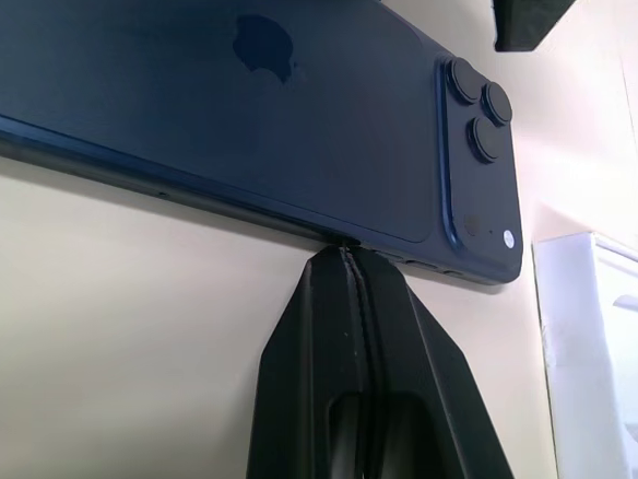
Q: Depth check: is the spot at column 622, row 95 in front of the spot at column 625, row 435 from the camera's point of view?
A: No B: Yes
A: A
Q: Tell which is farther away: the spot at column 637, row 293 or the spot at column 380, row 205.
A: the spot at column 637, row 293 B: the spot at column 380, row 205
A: A
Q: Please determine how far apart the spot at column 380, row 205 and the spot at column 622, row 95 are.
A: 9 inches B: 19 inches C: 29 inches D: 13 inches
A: A
